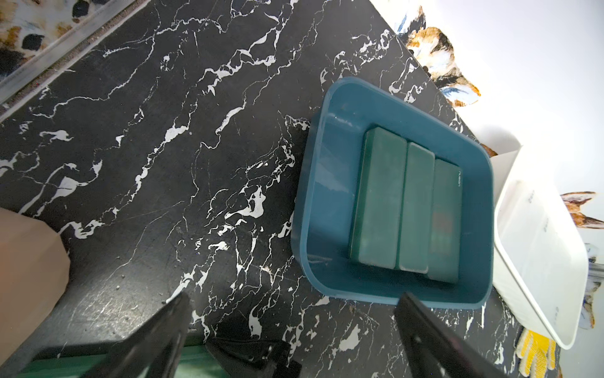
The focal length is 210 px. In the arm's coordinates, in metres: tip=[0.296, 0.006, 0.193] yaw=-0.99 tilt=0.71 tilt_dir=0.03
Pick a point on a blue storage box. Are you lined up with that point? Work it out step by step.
Blue storage box: pixel (326, 164)
Spot straight below the gripper: (234, 245)
Offset right in the picture ≈ 0.131 m
Offset up in the picture ≈ 0.107 m
Picture right, in the arm's axes = (cos(yaw), sin(yaw)) = (cos(-0.99), sin(-0.99)) = (0.549, -0.836)
Picture up, in the arm's axes = (-sin(yaw), cos(yaw)) = (0.836, 0.549)
Move = offset right * picture right + offset up * picture up = 0.131 * (0.549, -0.836) + 0.107 * (0.836, 0.549) = (0.161, -0.051) m
Goal = tip + move = (0.296, 0.006) + (0.161, -0.051) = (0.457, -0.045) m
Distance to move = sqrt(0.161^2 + (-0.051)^2) = 0.169 m
Lined up (within 0.02 m)? 0.169 >= 0.02, so no
